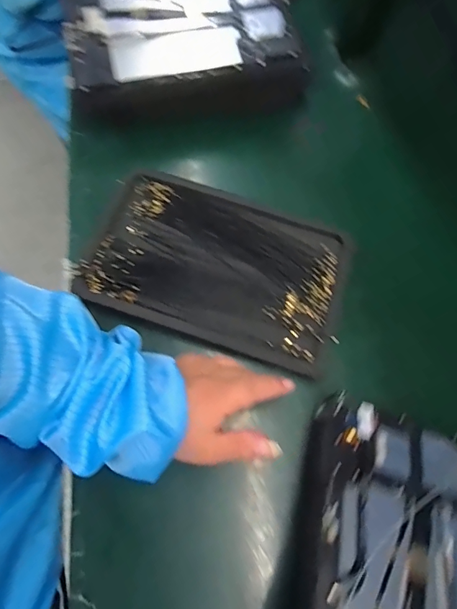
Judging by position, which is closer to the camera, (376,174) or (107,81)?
(107,81)

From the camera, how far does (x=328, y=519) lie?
0.984 ft

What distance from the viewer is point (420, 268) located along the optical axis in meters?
0.676

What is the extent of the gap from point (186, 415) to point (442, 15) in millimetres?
633

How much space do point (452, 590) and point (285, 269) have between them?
0.870 ft

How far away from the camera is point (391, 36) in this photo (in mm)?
562

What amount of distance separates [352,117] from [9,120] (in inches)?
50.81

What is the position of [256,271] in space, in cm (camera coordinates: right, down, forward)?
(2.7, -3.5, 40.9)

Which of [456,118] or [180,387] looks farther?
[456,118]

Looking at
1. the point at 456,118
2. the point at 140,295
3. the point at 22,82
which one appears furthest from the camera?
the point at 22,82

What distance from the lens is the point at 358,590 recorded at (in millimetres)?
281

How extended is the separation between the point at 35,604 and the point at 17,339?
0.558 feet

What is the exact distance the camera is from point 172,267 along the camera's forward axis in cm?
40.6

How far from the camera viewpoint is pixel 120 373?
0.312 m

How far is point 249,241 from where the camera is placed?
0.417 metres

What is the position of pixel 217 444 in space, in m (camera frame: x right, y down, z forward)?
(-0.008, 0.103, 0.321)

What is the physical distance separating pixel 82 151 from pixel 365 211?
467 mm

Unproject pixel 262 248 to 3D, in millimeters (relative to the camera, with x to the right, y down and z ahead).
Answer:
(35, -59, 417)

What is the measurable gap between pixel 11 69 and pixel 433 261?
83.4cm

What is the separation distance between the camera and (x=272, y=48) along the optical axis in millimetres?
411

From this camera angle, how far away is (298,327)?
392 mm

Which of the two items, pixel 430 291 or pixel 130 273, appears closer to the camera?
pixel 130 273

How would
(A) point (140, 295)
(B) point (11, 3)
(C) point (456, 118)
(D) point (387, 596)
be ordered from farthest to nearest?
(C) point (456, 118)
(B) point (11, 3)
(A) point (140, 295)
(D) point (387, 596)
